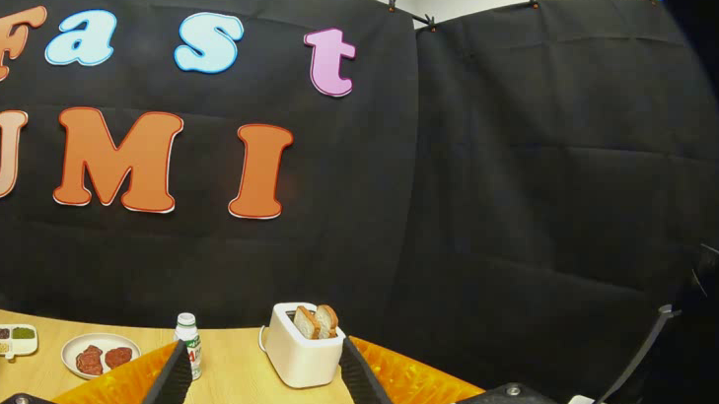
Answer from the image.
**What's the distance to the surface at (306, 38) from the camera position?
[A] 163.9 cm [B] 93.2 cm [C] 53.0 cm**
B

**Find the distance between the surface at (306, 38) and the surface at (332, 62).
[A] 28.2 cm [B] 13.2 cm**
B

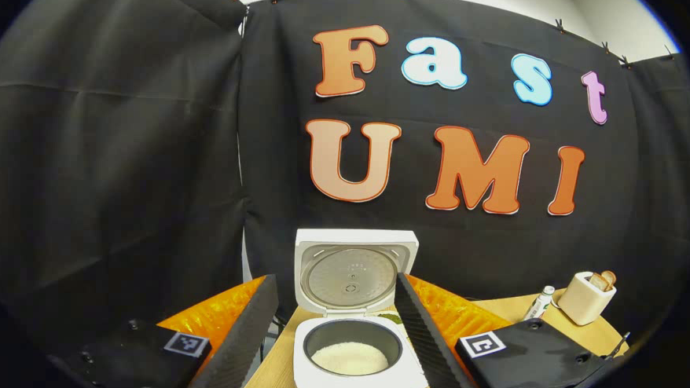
**What's the distance to the surface at (346, 203) from the camera position?
[A] 89.0 cm [B] 127.8 cm [C] 62.0 cm**
A

**Find the distance between the surface at (163, 317) and the surface at (346, 203).
[A] 269.3 cm [B] 40.3 cm [C] 143.0 cm [D] 75.9 cm**
D

